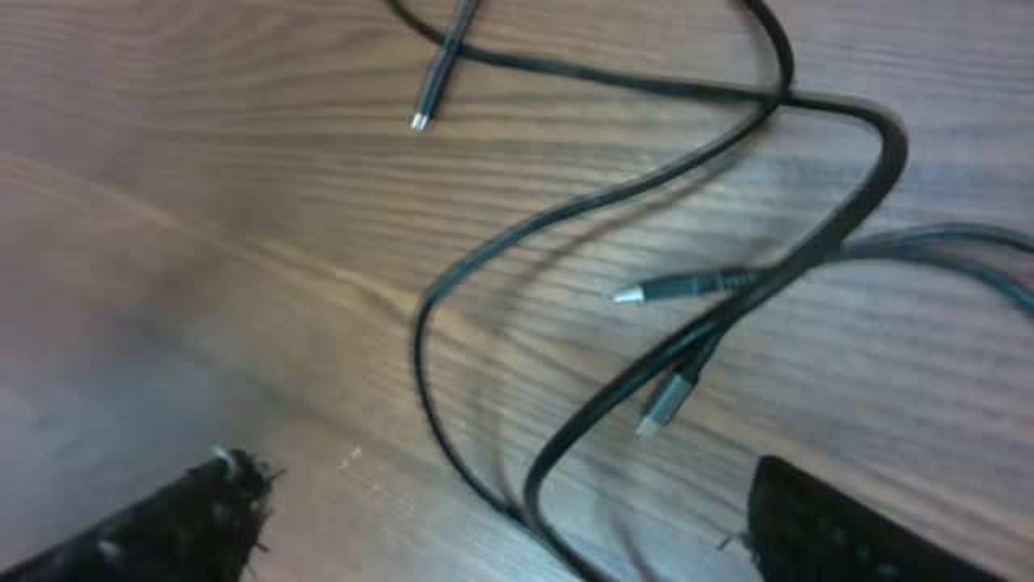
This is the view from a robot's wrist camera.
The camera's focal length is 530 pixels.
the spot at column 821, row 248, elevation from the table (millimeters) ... 0
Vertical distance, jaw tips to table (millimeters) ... 126
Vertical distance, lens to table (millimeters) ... 215
